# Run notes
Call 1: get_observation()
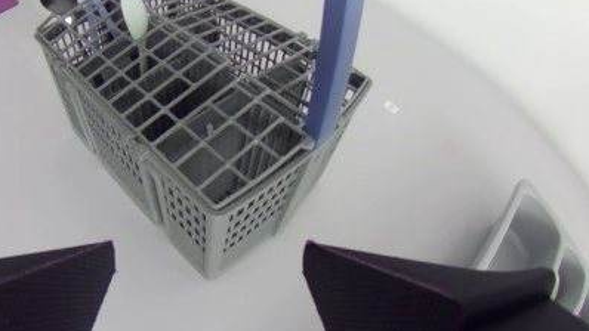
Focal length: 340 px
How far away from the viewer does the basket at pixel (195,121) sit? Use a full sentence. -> From the look of it, the basket at pixel (195,121) is 16.6 cm from the camera.
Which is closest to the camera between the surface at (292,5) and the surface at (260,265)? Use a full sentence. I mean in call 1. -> Comparing the surface at (292,5) with the surface at (260,265), the nearer to the camera is the surface at (260,265).
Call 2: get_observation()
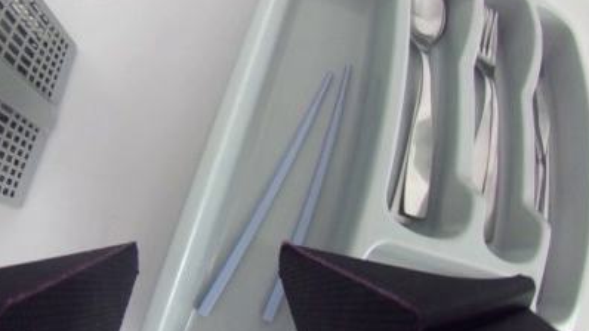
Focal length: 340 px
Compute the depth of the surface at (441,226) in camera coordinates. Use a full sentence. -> The surface at (441,226) is at a depth of 17.9 cm.
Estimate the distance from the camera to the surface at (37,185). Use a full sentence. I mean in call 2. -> The estimated depth of the surface at (37,185) from the camera is 18.8 cm.
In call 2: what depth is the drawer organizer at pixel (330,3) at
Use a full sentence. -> The depth of the drawer organizer at pixel (330,3) is 25.1 cm.
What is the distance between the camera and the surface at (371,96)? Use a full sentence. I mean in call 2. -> From the look of it, the surface at (371,96) is 20.5 cm from the camera.
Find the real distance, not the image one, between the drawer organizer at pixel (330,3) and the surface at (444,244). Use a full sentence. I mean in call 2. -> The distance separating the drawer organizer at pixel (330,3) and the surface at (444,244) is roughly 19.7 cm.
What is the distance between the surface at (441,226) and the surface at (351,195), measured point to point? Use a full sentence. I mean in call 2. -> The straight-line distance between the surface at (441,226) and the surface at (351,195) is 5.7 cm.
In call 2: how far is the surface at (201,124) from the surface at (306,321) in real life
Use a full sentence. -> Taking depth into account, the surface at (306,321) and the surface at (201,124) are 15.5 cm apart.
